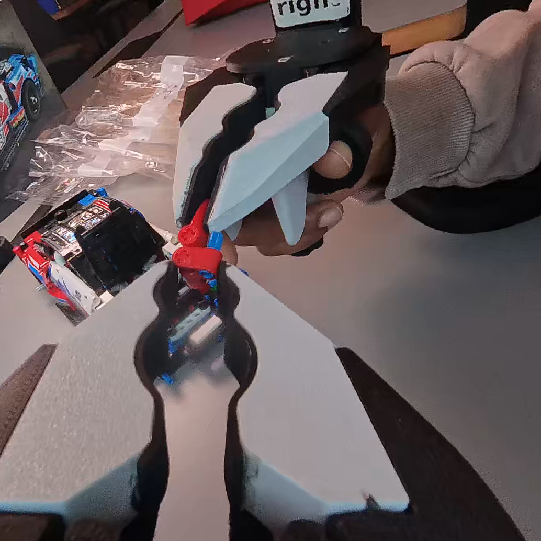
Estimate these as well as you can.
The range offset of the surface at column 251, row 241 beyond the surface at column 304, row 520 is 18.4 cm.
Comparing how far the surface at column 258, row 500 and the surface at column 460, row 158 are from the camera, the farther is the surface at column 460, row 158.
Between the surface at column 523, row 204 and the surface at column 266, row 452, the one that comes first in depth is the surface at column 266, row 452.
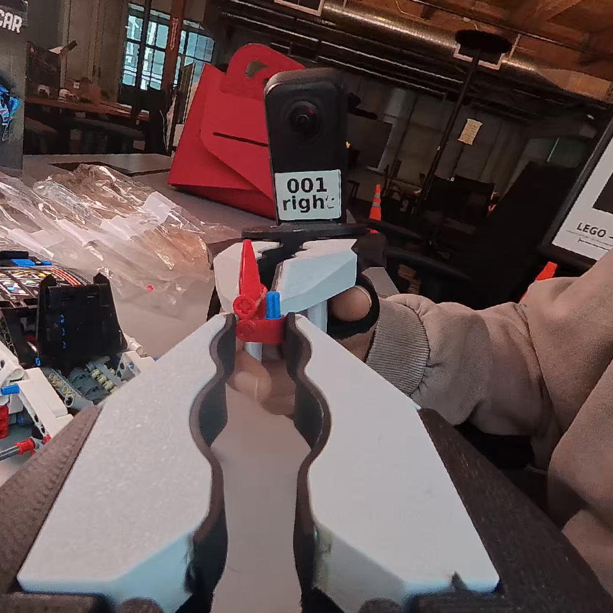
The range offset of the surface at column 449, row 402 beyond the surface at column 333, row 199 is 5.0 cm.
Comparing how far the surface at column 366, row 319 and the surface at column 46, row 497 are from the camera, the farther is the surface at column 366, row 319.
Between the surface at column 246, row 154 and the surface at column 298, row 576, the one that comes first in depth is the surface at column 298, row 576.
